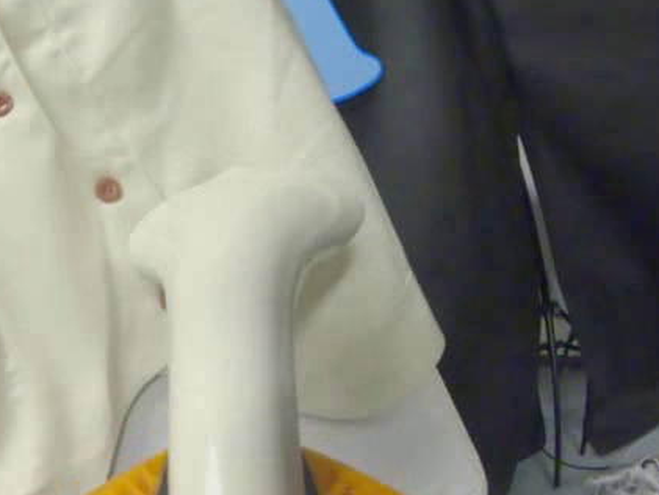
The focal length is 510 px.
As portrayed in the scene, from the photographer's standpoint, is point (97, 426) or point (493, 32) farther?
point (493, 32)

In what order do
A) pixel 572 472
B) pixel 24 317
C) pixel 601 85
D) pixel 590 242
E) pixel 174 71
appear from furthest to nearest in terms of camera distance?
pixel 572 472 → pixel 590 242 → pixel 601 85 → pixel 174 71 → pixel 24 317

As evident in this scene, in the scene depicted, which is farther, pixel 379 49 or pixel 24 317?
pixel 379 49

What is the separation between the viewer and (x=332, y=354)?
27.1cm

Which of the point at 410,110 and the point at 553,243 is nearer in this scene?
the point at 410,110

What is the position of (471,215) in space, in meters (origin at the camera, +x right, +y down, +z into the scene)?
(0.229, -0.057, 0.797)

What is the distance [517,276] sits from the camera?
879mm

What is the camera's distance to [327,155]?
288 millimetres

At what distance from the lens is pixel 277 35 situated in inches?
11.28

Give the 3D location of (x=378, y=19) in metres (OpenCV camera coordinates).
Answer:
(0.091, -0.414, 0.745)

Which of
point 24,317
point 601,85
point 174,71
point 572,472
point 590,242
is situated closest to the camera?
point 24,317

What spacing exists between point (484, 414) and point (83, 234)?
0.907 meters

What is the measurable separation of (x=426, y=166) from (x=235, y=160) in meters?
0.528

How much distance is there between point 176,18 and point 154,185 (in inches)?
4.90

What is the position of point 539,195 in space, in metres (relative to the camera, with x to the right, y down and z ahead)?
(0.395, -0.109, 0.900)

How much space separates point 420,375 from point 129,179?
0.211 metres

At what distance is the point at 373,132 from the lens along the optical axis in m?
0.751

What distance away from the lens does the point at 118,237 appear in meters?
0.250

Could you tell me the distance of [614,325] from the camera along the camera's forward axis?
913 millimetres

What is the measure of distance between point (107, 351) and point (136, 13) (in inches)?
8.94

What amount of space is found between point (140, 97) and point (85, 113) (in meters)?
0.033

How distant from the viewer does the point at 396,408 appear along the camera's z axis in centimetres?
28.8

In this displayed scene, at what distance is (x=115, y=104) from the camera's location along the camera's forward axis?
25.6 cm
